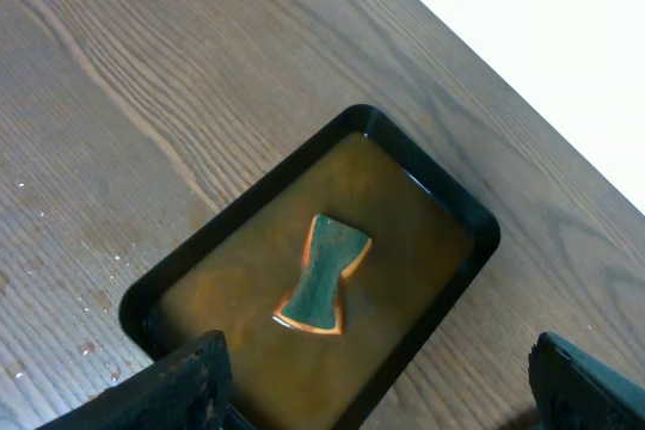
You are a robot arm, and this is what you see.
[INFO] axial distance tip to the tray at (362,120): 12 inches
